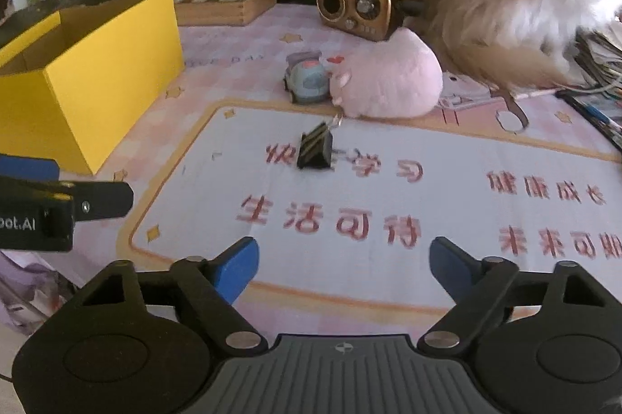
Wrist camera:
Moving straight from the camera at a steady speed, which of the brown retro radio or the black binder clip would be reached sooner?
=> The black binder clip.
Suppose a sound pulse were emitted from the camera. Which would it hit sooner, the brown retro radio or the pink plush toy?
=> The pink plush toy.
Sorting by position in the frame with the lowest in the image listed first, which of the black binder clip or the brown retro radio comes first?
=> The black binder clip.
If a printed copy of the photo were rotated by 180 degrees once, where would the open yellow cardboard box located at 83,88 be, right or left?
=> Right.
